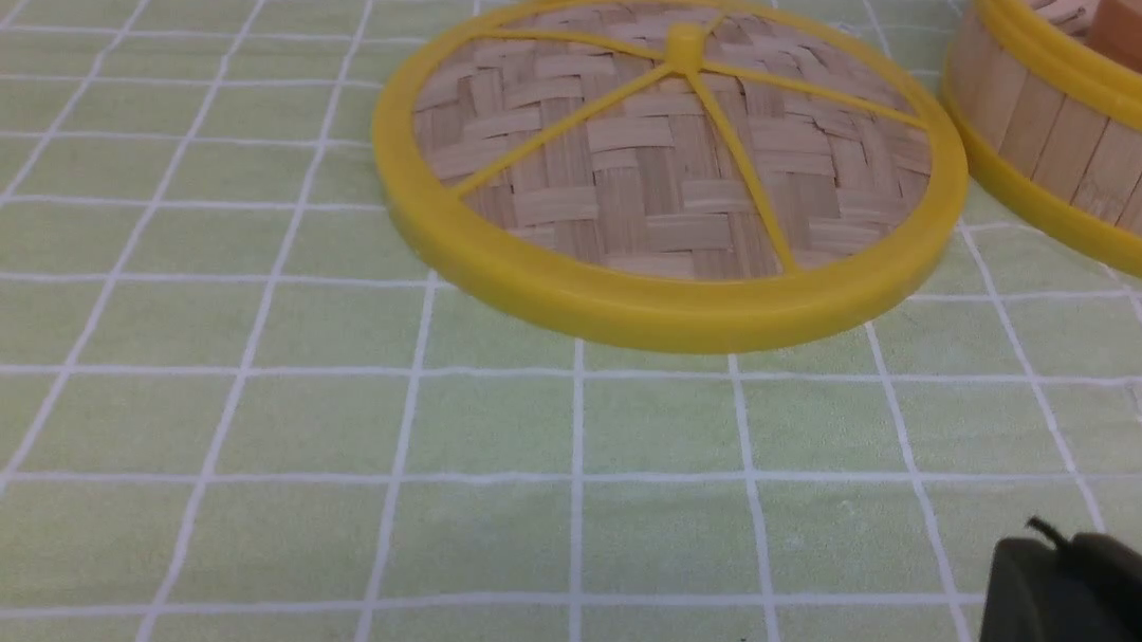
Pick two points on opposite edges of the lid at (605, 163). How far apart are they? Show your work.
Real size ≈ 20.9 cm
Endpoints: (374, 135), (963, 207)
Apparent size = √((963 − 374)² + (207 − 135)²) = 593 px
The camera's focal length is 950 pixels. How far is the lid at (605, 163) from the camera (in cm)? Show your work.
Distance = focal length × real size / apparent size = 950 × 20.9 / 593 = 33.5 cm
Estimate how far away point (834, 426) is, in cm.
28.3
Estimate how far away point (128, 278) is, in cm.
29.6
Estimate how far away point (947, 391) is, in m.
0.298
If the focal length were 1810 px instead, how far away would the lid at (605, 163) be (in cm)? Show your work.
Distance = focal length × real size / apparent size = 1810 × 20.9 / 593 = 63.8 cm
